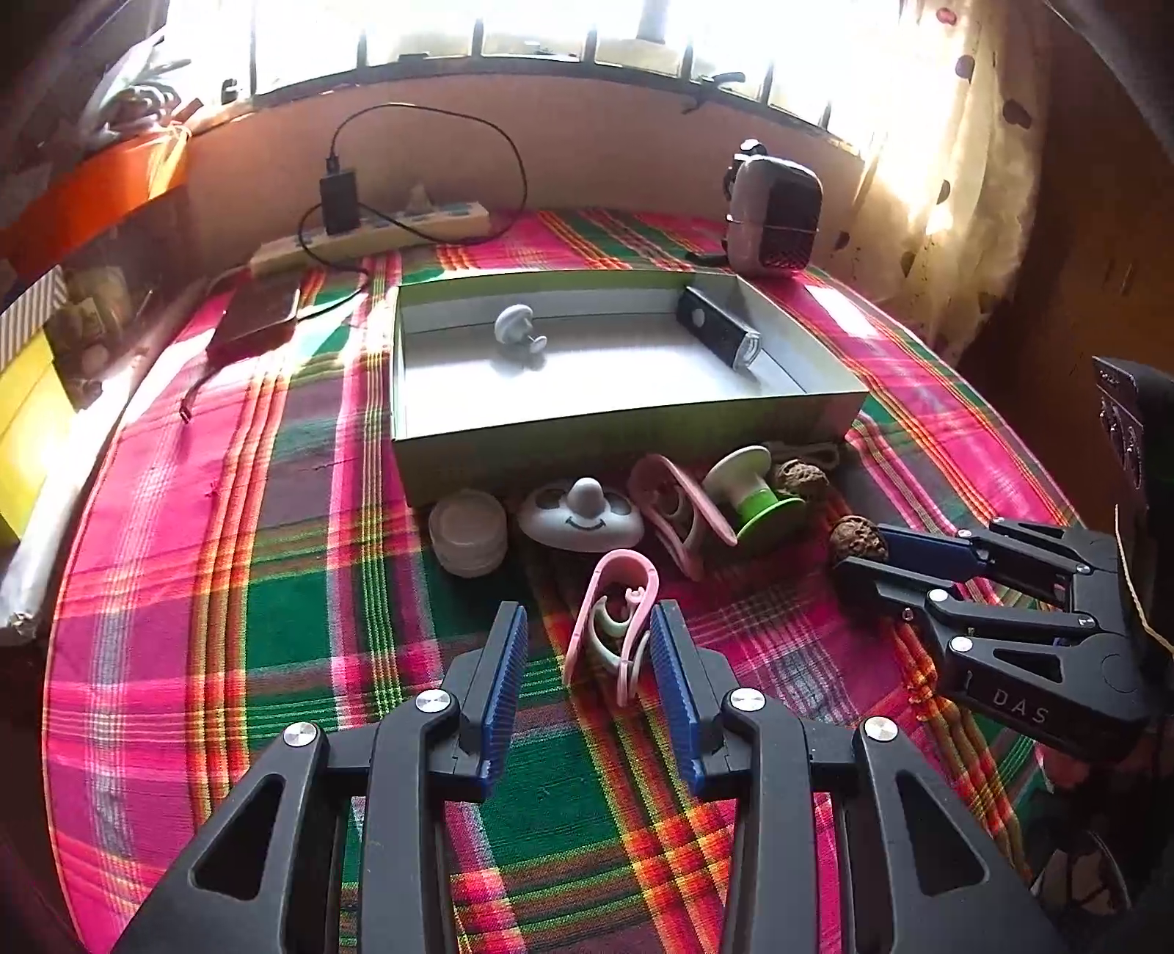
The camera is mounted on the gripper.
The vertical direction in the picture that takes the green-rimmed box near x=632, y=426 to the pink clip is down.
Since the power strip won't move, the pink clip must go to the left in the image to meet it.
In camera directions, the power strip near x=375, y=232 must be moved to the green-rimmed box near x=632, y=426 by 0.226 m to the right, 0.234 m down and 0.176 m back.
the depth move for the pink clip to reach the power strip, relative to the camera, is farther
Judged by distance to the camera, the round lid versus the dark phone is closer.
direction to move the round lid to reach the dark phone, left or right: left
